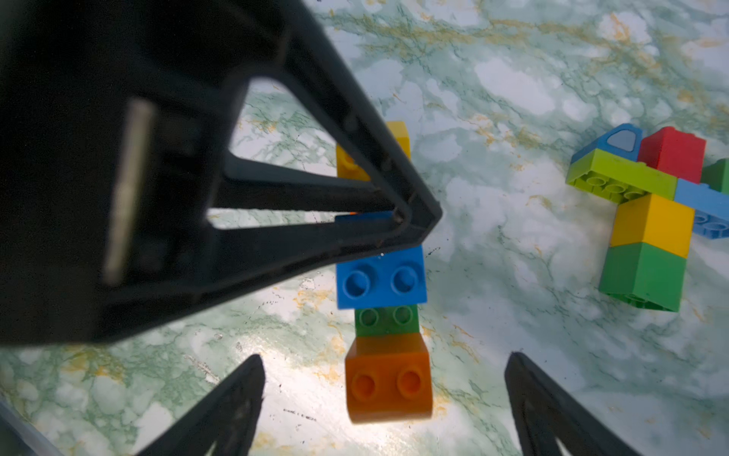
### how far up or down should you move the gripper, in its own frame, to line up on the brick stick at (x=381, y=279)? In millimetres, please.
For the arm to point straight at the brick stick at (x=381, y=279), its up/down shift in the gripper's frame is 33 mm up.

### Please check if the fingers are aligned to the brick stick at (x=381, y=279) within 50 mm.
Yes.

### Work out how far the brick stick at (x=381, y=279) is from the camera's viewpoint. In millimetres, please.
The distance from the camera to the brick stick at (x=381, y=279) is 87 mm.

